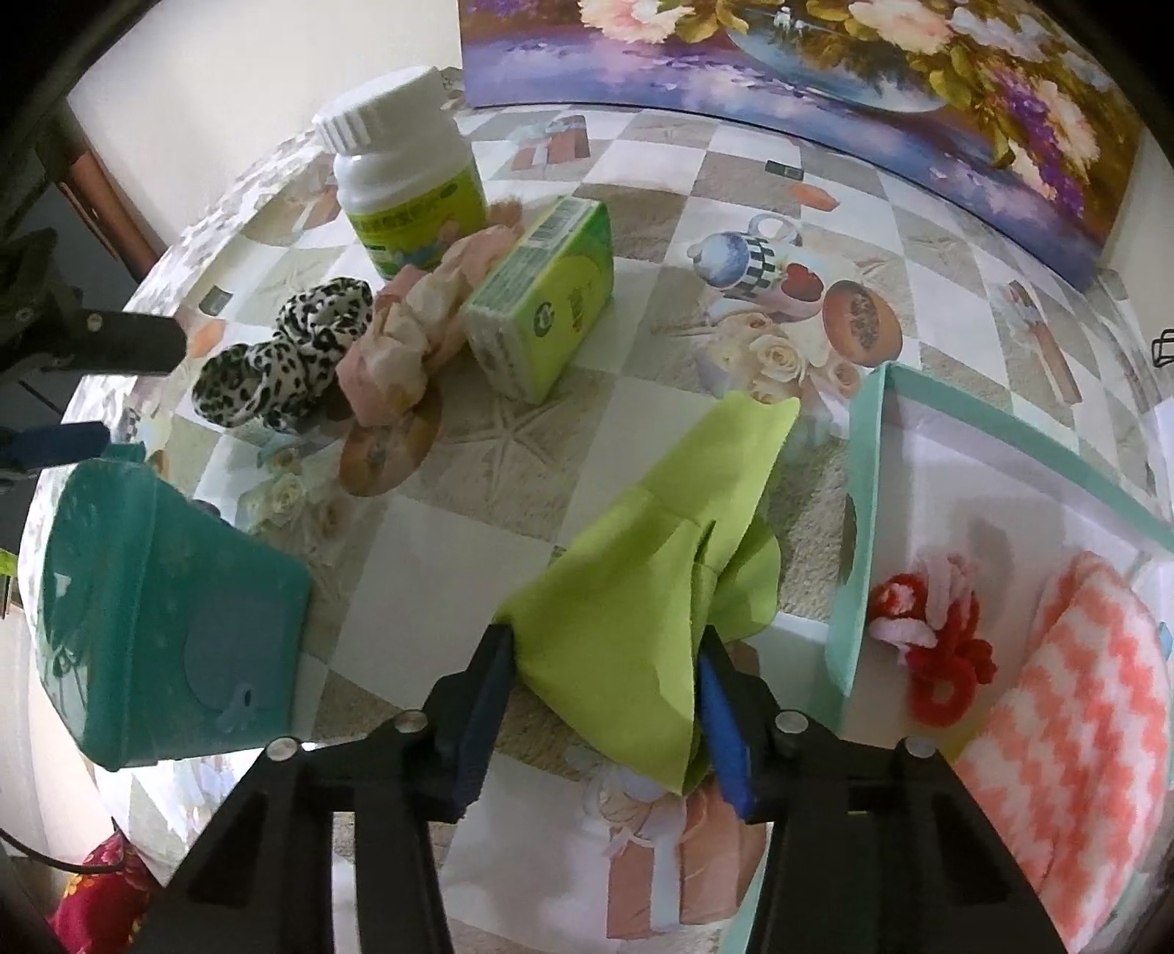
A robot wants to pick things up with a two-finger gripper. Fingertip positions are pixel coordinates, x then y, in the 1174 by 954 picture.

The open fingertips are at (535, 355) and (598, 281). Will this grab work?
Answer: No

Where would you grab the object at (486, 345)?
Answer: [[502, 401], [621, 252]]

